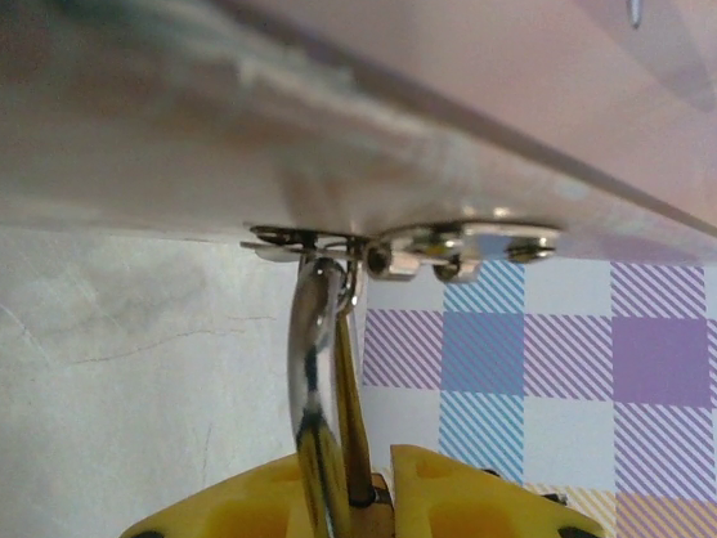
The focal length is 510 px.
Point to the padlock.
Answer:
(309,368)

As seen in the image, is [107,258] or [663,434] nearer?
[107,258]

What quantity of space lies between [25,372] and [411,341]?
0.469 meters

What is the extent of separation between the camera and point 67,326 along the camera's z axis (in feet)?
0.499

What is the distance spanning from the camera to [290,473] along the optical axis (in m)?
0.077

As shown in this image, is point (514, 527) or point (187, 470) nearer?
point (514, 527)

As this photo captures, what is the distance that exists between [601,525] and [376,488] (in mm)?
529

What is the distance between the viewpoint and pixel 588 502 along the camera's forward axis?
50.2 cm

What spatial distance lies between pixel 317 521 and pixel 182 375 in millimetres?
166

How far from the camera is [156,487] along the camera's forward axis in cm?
19.4

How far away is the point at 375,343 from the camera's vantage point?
58.7 cm

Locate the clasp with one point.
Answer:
[398,243]

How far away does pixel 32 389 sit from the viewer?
140mm

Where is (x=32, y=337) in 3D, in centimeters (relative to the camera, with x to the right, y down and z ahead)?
(-9.2, 1.9, 14.0)

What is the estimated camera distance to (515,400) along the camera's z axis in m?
0.538

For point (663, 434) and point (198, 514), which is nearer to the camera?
point (198, 514)

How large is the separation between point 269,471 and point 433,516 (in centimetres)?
2.6

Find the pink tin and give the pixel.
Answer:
[462,75]

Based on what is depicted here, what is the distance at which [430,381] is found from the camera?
22.17 inches

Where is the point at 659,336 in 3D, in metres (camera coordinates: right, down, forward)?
(0.310, 0.070, 0.518)
